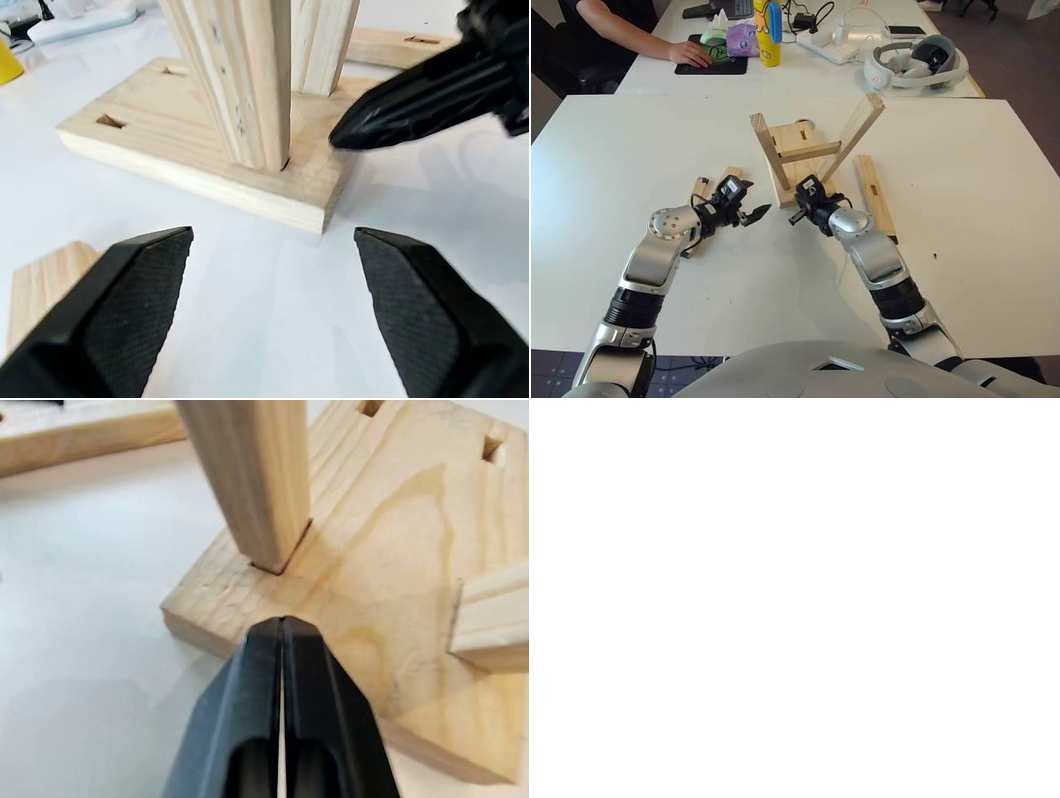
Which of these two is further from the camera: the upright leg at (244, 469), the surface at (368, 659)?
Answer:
the surface at (368, 659)
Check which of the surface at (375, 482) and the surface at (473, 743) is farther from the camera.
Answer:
the surface at (375, 482)
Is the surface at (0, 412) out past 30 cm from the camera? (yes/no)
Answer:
no
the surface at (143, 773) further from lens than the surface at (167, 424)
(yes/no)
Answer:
no
